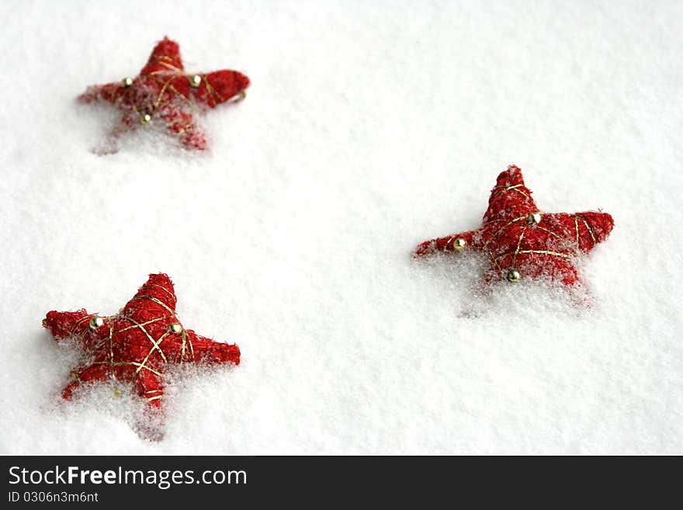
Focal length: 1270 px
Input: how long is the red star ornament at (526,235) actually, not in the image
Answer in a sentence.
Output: The estimated length of the red star ornament at (526,235) is 5.5 cm.
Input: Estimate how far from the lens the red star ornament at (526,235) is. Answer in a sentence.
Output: The z-distance from the camera to the red star ornament at (526,235) is 37.7 cm.
